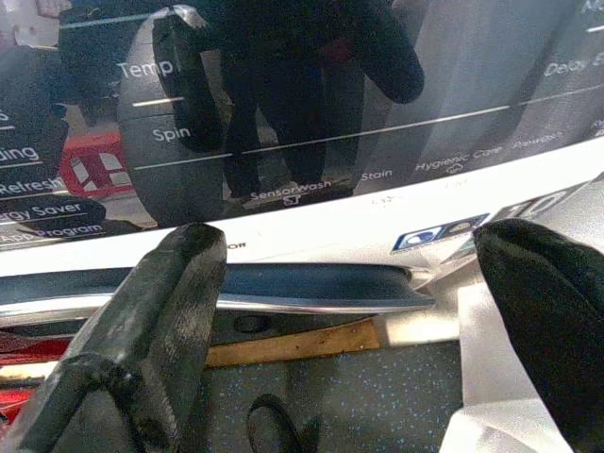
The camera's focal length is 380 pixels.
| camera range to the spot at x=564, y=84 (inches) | 4.4 |
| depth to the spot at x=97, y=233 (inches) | 4.8 |
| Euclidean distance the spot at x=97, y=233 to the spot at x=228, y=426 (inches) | 25.2 |
